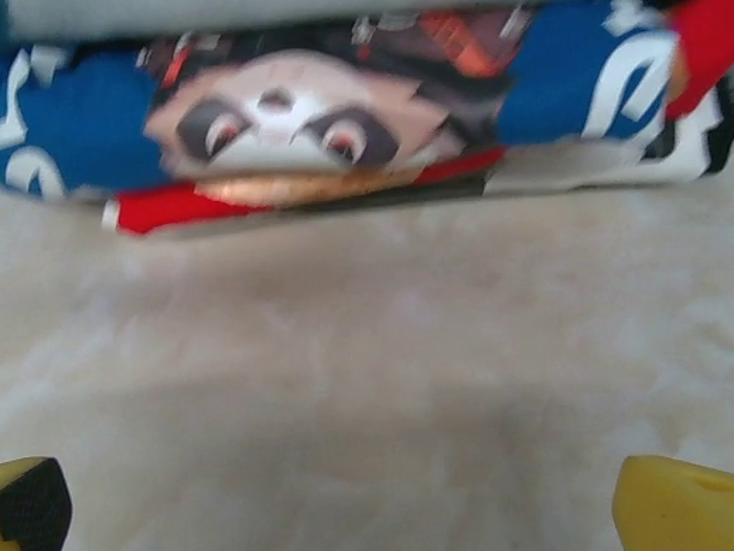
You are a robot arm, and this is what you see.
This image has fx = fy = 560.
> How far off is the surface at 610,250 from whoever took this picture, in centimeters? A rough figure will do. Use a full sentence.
The estimated depth of the surface at 610,250 from the camera is 23cm.
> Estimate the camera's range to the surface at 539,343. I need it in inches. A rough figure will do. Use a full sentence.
The distance from the camera to the surface at 539,343 is 8in.
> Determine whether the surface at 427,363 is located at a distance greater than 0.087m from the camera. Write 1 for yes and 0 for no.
1
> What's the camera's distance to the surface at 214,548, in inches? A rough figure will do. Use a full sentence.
Seen from the camera, the surface at 214,548 lies at a depth of 6in.
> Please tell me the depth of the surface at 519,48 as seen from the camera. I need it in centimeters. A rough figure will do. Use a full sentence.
In this image, the depth of the surface at 519,48 is roughly 15cm.
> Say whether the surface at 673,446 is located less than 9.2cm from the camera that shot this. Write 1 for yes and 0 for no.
0
